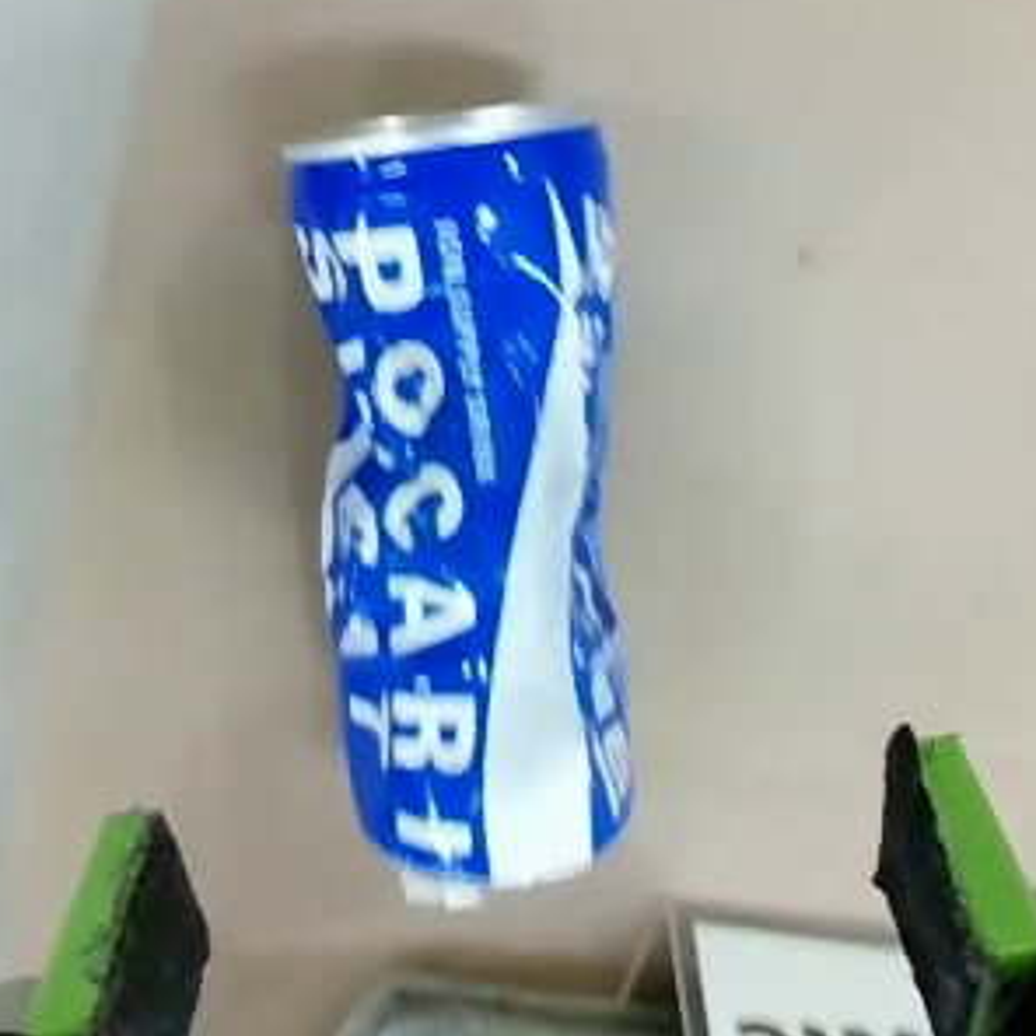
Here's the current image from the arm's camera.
Of the Bottle card and the blue can, the one sitting further away is the Bottle card.
In reality, the blue can is 4.7 cm wide.
From the Bottle card located at (785, 1023) to the blue can located at (463, 505) it is 15.9 cm.
